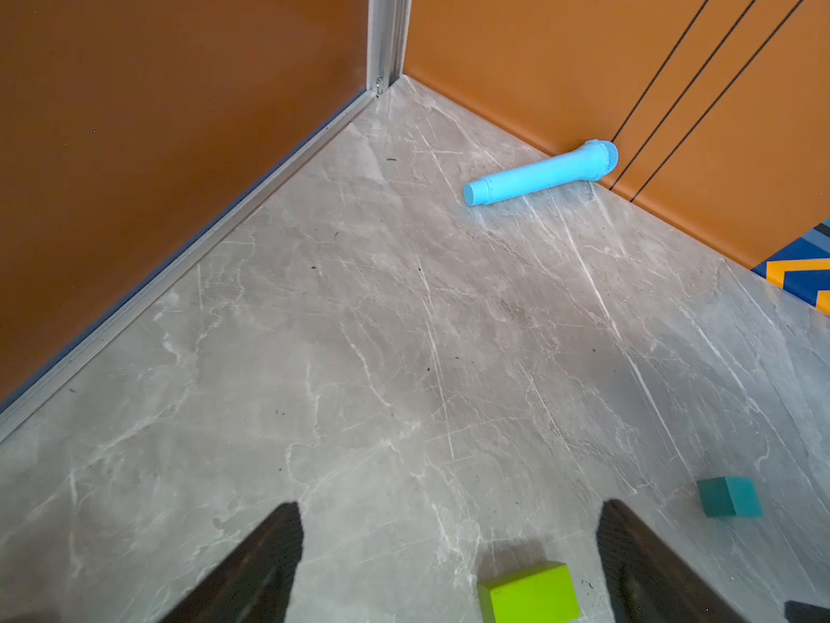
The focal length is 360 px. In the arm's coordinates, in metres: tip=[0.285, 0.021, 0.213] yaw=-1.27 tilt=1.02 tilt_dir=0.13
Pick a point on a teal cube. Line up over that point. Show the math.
Teal cube: pixel (729, 498)
Where the gripper would land: (376, 538)
Error right in the picture ≈ 0.294 m
Error up in the picture ≈ 0.025 m
Picture right, in the arm's axes = (cos(yaw), sin(yaw)) = (cos(-1.27), sin(-1.27)) = (0.296, -0.955)
Picture up, in the arm's axes = (-sin(yaw), cos(yaw)) = (0.955, 0.296)
Move = error right * picture right + error up * picture up = 0.294 * (0.296, -0.955) + 0.025 * (0.955, 0.296) = (0.111, -0.273) m
Target = tip + move = (0.285, 0.021) + (0.111, -0.273) = (0.396, -0.252) m
Distance to move = sqrt(0.111^2 + (-0.273)^2) = 0.295 m
Lined up before moving (within 0.02 m)? 0.295 >= 0.02, so no
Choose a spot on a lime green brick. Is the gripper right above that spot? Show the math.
Lime green brick: pixel (527, 601)
Where the gripper would land: (376, 538)
Error right in the picture ≈ 0.101 m
Error up in the picture ≈ -0.036 m
Picture right, in the arm's axes = (cos(yaw), sin(yaw)) = (cos(-1.27), sin(-1.27)) = (0.296, -0.955)
Picture up, in the arm's axes = (-sin(yaw), cos(yaw)) = (0.955, 0.296)
Move = error right * picture right + error up * picture up = 0.101 * (0.296, -0.955) + (-0.036) * (0.955, 0.296) = (-0.004, -0.107) m
Target = tip + move = (0.285, 0.021) + (-0.004, -0.107) = (0.281, -0.086) m
Distance to move = sqrt((-0.004)^2 + (-0.107)^2) = 0.107 m
Lined up (within 0.02 m)? 0.107 >= 0.02, so no
